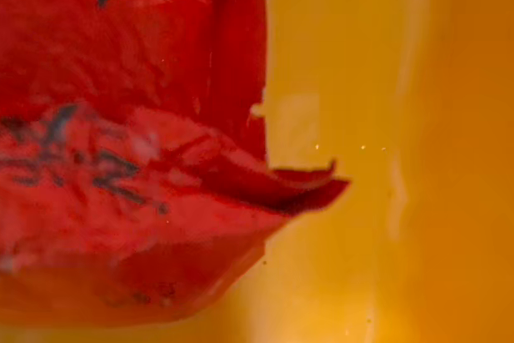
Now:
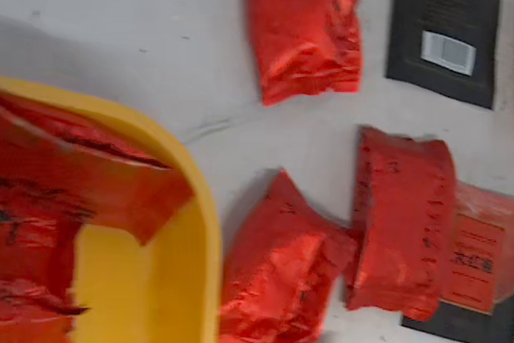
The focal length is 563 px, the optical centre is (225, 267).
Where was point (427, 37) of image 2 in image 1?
out of view
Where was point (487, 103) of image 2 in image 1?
out of view
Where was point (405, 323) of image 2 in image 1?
out of view
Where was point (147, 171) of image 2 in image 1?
out of view
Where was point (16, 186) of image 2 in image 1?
out of view
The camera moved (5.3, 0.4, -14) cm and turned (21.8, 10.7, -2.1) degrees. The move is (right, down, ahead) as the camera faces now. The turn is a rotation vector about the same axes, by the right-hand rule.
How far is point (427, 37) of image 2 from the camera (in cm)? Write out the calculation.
Same point in image 1: out of view, so can't triangulate
Estimated depth ≈ 33.1 cm
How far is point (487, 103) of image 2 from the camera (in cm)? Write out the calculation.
Same point in image 1: out of view, so can't triangulate
Estimated depth ≈ 34.7 cm
